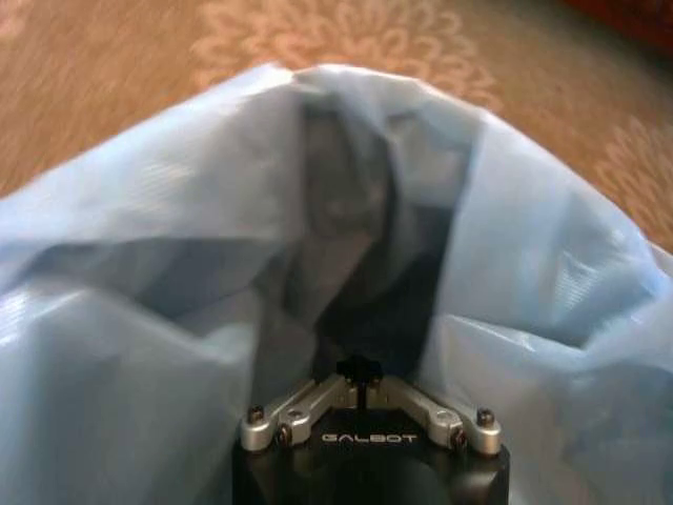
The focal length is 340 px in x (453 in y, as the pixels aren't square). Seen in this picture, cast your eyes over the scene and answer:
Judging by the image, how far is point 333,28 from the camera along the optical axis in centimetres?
48.4

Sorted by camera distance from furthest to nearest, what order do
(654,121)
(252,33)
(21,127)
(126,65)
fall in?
1. (654,121)
2. (252,33)
3. (126,65)
4. (21,127)

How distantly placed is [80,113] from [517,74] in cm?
61.2

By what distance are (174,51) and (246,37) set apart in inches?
3.46

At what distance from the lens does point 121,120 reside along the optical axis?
0.36 meters

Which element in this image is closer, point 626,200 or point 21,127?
point 21,127

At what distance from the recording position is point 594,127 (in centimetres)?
57.7

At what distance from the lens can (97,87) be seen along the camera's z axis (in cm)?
36.1

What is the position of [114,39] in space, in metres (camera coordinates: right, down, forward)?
(-0.255, -0.182, 0.382)

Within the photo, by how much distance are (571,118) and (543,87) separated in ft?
0.20

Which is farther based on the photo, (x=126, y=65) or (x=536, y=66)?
(x=536, y=66)

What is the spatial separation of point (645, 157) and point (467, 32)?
35.1cm

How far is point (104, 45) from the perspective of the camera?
0.38m

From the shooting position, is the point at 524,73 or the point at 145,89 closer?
the point at 145,89

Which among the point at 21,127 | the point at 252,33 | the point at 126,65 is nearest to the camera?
the point at 21,127

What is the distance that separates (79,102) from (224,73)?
5.92 inches

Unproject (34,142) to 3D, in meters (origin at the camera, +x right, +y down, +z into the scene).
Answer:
(-0.296, -0.082, 0.328)

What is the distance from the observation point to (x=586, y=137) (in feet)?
1.85

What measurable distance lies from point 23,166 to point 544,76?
0.71 metres

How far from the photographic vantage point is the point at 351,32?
49.2cm

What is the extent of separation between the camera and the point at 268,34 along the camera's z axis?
0.45 metres

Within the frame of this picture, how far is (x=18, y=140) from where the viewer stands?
32.5 cm

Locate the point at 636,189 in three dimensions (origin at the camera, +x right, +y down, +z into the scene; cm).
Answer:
(48.3, -8.1, 55.8)
